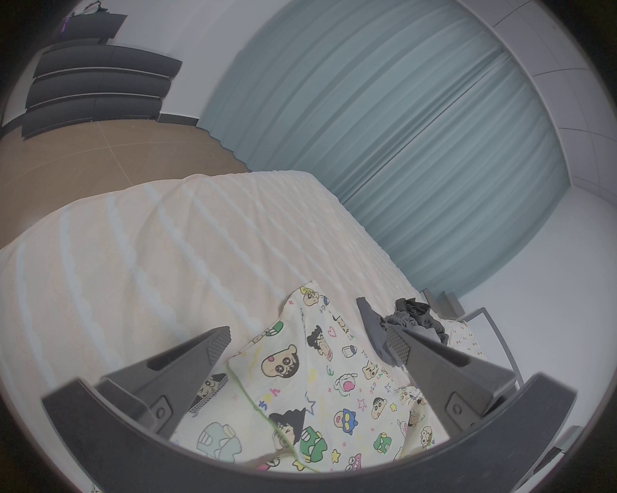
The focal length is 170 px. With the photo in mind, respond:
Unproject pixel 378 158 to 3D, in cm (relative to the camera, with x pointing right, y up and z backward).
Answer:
(53.8, 66.8, -111.5)

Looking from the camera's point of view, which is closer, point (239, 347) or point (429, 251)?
point (239, 347)

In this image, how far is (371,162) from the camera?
1146mm

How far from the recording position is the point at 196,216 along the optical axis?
246 mm

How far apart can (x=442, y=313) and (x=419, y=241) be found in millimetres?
797

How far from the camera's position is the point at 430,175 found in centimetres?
105.2

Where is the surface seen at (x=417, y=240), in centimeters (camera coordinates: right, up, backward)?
(96.7, 5.1, -130.0)

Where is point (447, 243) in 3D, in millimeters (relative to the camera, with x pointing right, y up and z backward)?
(1269, 21, -1230)

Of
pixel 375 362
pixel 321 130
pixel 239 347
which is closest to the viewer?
pixel 239 347

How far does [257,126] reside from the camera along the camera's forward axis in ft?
4.005

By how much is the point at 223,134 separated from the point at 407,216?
72.73 inches

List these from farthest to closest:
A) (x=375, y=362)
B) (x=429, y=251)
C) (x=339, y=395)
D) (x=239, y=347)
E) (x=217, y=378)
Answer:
(x=429, y=251)
(x=375, y=362)
(x=339, y=395)
(x=239, y=347)
(x=217, y=378)

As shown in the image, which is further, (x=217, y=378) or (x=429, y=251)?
(x=429, y=251)

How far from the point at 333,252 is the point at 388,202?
0.997 m

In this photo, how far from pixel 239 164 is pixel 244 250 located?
1472 millimetres

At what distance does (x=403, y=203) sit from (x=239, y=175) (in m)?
1.246

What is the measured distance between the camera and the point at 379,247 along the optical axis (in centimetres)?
109.7

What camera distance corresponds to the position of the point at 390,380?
0.287 metres

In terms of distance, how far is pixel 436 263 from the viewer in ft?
4.370

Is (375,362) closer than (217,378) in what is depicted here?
No

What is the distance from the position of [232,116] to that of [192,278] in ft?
5.588

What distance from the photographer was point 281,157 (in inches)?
51.31

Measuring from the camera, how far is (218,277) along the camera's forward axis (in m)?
0.214
